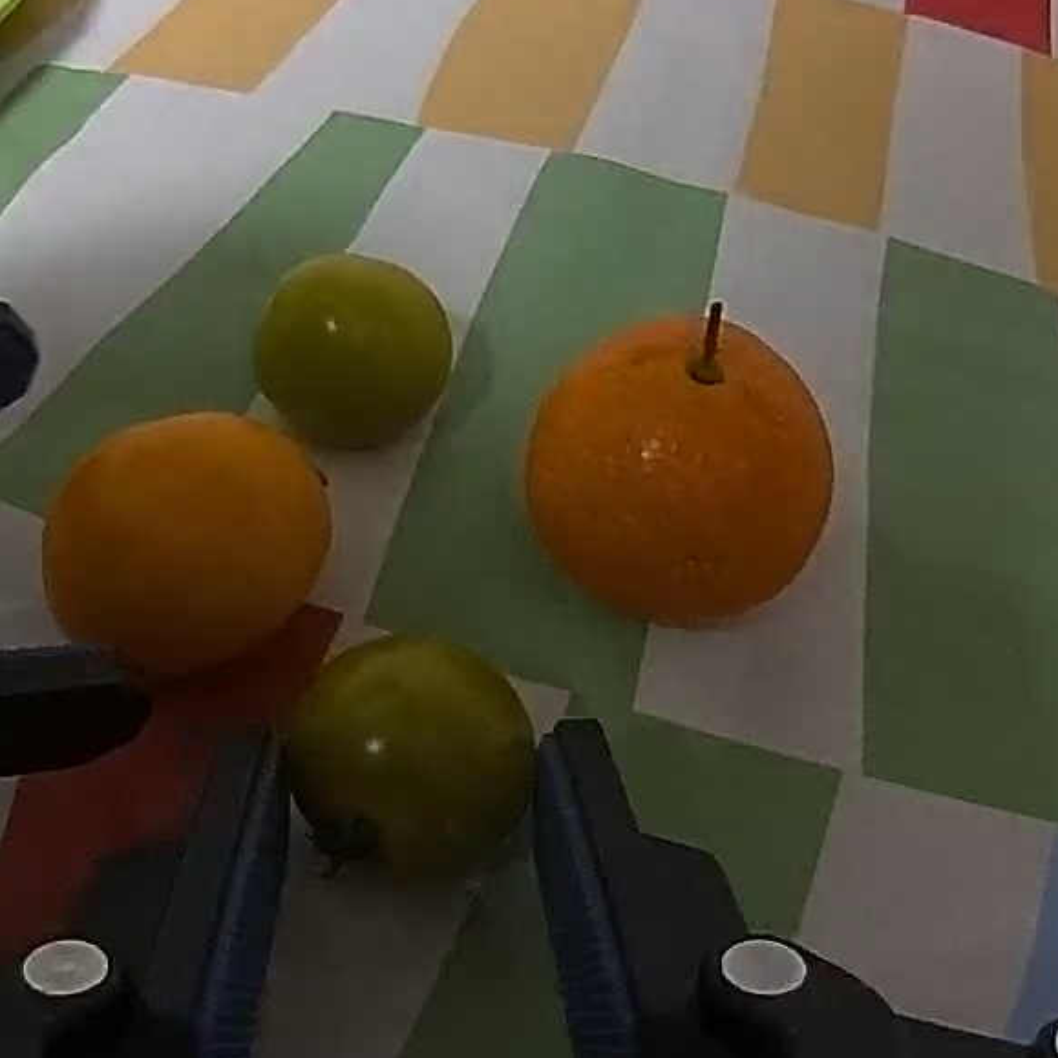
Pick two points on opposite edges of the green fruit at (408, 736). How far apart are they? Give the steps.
Actual size ~ 2.7 cm
Edges: (402, 881), (413, 637)
Size in pixels = sqrt((413 - 402)**2 + (881 - 637)**2) = 244 px
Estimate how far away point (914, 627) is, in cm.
15.0
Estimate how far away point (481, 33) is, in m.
0.255
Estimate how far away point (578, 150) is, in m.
0.224
